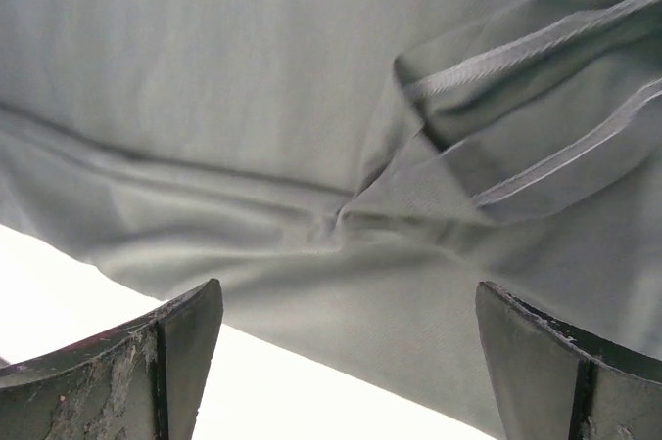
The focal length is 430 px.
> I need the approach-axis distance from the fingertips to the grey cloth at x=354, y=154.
Approx. 0.072 metres.
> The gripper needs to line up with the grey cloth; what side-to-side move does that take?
Right by 0.002 metres.
